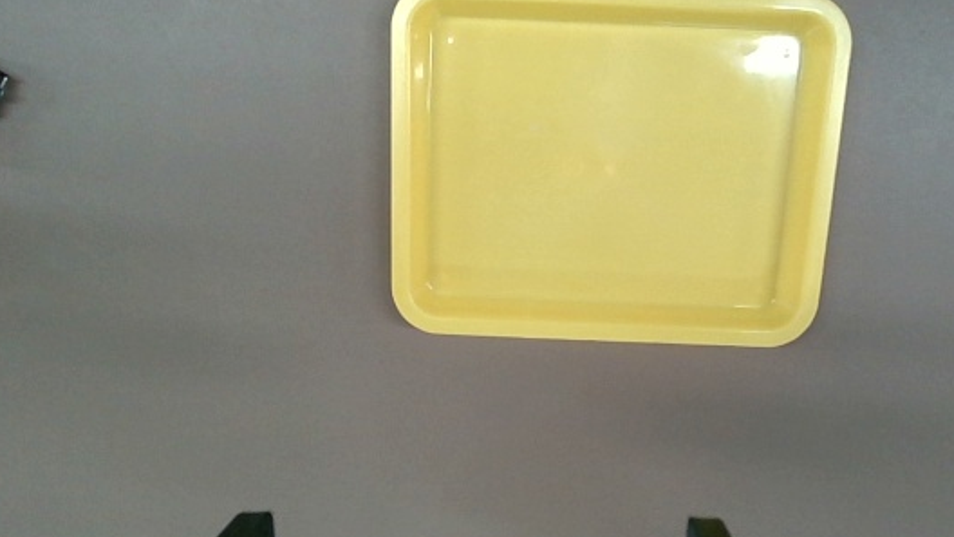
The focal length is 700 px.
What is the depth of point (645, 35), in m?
0.527
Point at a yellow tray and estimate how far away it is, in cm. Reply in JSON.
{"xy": [615, 152], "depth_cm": 54.6}
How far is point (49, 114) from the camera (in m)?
0.545
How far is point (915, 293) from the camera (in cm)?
56.7
